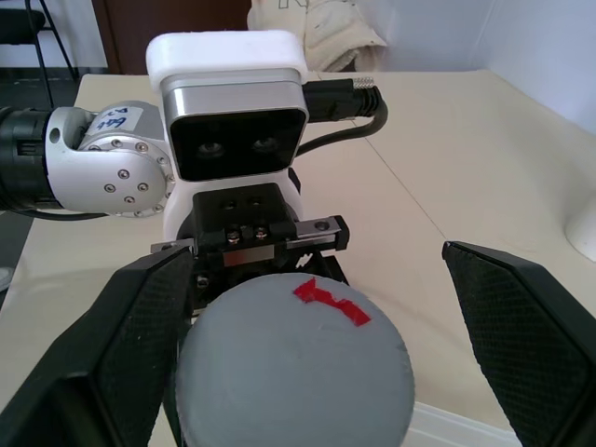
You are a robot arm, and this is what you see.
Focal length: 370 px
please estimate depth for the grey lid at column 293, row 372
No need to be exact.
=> Maybe 0.07 meters.
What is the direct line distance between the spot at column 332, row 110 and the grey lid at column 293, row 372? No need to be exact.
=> approx 0.10 meters
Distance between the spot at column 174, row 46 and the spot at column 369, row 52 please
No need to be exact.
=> About 1.09 meters.
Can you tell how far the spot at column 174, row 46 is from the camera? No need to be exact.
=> About 0.10 meters.
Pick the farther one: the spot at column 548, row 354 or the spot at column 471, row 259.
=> The spot at column 471, row 259 is further away.
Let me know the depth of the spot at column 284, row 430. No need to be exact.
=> About 0.07 meters from the camera.
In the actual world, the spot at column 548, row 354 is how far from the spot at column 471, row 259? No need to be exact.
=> Estimated: 0.03 meters.
